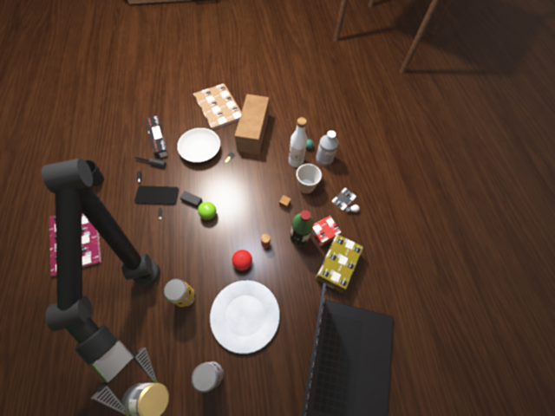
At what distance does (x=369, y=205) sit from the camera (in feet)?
3.691

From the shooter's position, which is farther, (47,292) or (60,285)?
(47,292)

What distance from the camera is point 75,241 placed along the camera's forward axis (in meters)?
0.648

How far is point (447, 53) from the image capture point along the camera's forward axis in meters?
1.526

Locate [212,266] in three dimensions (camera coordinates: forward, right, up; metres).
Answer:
(1.006, -0.218, -0.198)

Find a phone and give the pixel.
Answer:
(156, 195)

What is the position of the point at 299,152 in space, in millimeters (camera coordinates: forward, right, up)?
(1103, 82, 207)

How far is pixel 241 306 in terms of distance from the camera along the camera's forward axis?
94.8cm

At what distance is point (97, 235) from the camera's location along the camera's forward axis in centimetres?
103.5

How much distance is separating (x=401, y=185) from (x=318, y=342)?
0.673 m

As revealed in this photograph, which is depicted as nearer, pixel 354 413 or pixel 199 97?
pixel 354 413

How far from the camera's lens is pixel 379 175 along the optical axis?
1186 millimetres

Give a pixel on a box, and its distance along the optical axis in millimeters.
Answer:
(325, 230), 1025 millimeters

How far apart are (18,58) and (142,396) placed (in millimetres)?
1643

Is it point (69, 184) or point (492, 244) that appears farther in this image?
point (492, 244)

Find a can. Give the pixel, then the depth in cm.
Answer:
(146, 399), 68.2 cm

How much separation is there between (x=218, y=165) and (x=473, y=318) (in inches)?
40.80

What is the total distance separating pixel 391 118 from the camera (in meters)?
1.321

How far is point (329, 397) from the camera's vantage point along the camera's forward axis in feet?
2.752

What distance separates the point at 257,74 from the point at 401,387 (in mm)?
1364
